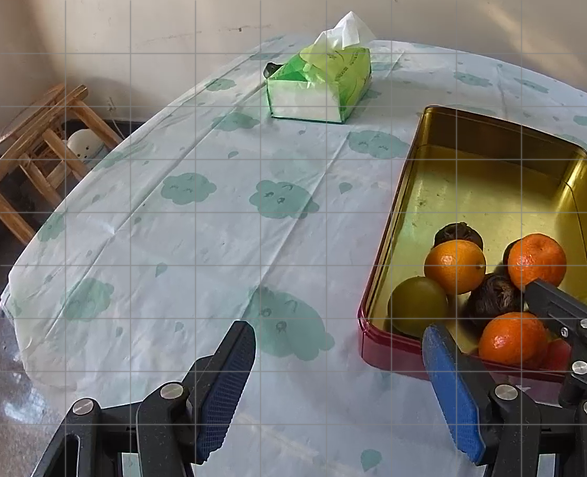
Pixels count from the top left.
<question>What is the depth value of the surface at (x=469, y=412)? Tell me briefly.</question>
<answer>6.5 centimeters from the camera.</answer>
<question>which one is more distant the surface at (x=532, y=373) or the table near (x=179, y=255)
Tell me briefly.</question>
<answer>The table near (x=179, y=255), I'd say.</answer>
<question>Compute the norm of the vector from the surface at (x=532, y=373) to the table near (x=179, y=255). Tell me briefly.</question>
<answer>About 26.0 centimeters.</answer>
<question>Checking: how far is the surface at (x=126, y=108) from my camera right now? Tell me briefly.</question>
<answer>Depth: 153.0 centimeters.</answer>
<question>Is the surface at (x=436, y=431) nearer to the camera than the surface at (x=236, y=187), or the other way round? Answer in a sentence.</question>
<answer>Pretty sure it's the surface at (x=436, y=431).</answer>
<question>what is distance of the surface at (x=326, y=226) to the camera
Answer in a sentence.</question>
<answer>That's 25.6 centimeters.</answer>
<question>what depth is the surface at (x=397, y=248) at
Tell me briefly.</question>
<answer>Approximately 22.9 centimeters.</answer>
